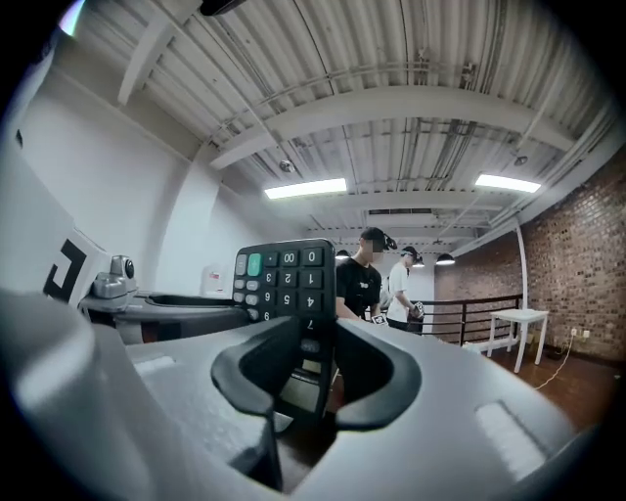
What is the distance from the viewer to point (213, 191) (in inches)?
72.87

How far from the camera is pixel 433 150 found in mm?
1506

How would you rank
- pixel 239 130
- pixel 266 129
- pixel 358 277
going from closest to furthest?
pixel 358 277
pixel 266 129
pixel 239 130

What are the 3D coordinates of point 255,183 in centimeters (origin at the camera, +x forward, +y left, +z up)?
(276.7, 131.1, 136.6)

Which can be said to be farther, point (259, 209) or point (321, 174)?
point (259, 209)

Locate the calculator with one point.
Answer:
(286, 282)

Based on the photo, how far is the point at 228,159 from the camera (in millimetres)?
1624

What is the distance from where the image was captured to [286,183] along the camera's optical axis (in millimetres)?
2736

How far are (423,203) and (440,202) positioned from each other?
35.7 cm

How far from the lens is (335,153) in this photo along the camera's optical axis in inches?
75.38

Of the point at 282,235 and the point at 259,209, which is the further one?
the point at 282,235

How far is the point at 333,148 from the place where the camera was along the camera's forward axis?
182.9cm

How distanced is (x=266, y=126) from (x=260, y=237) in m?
2.356

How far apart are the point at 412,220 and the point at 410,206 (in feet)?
1.959

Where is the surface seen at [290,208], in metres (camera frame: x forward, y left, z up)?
(3.374, 0.688, 0.958)

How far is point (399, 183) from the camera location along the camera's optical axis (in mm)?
2353

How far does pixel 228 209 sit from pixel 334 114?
2289mm

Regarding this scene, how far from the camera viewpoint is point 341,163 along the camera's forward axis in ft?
6.915
